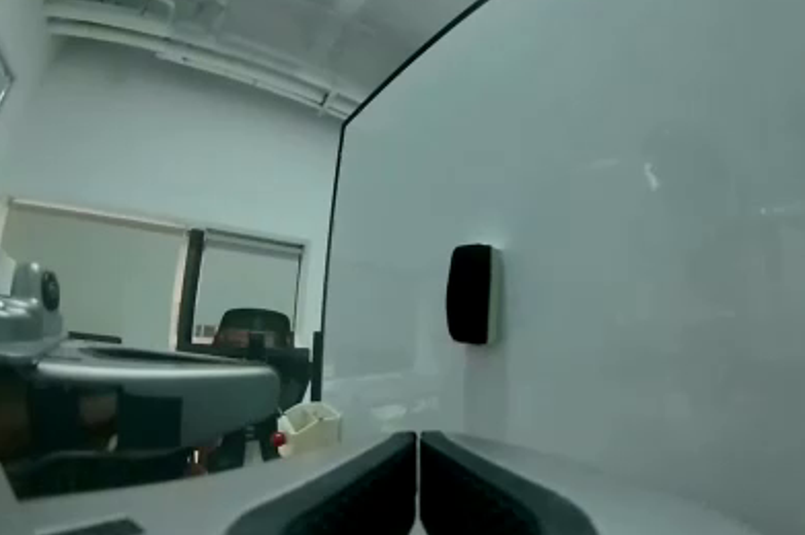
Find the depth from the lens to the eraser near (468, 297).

Roughly 34.9 cm.

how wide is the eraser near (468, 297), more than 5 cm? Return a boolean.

True

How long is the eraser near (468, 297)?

Roughly 11.1 cm.

